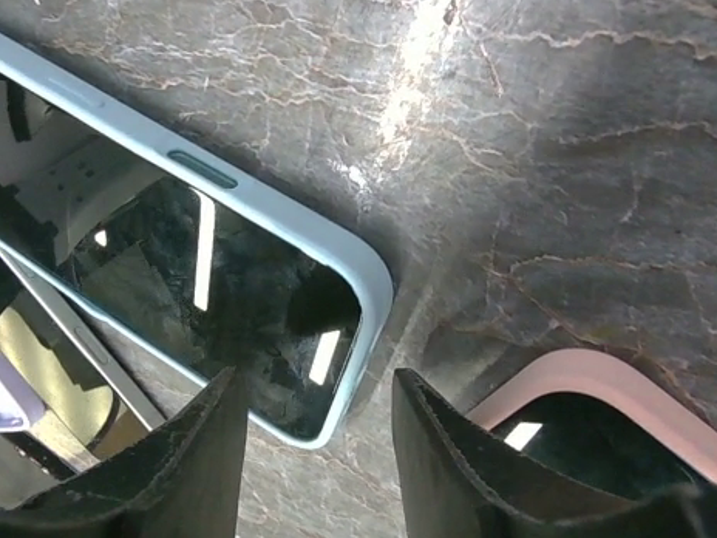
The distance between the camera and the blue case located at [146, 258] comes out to 17cm.
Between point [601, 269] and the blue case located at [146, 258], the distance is 12cm.
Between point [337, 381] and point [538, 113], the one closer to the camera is point [538, 113].
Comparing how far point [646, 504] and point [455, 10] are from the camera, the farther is point [455, 10].
